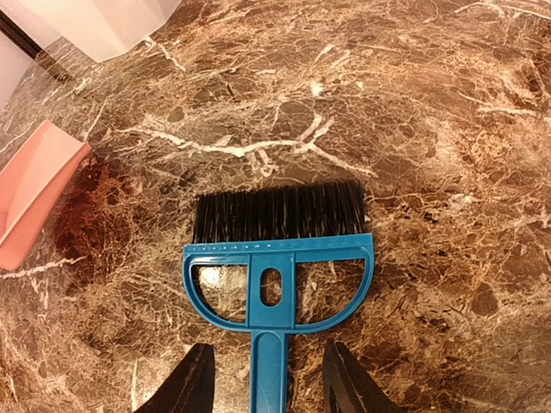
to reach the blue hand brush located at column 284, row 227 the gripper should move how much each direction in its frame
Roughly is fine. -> right 1 cm, up 1 cm, forward 8 cm
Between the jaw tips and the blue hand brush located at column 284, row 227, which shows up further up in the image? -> the blue hand brush located at column 284, row 227
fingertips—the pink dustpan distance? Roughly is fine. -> about 27 cm
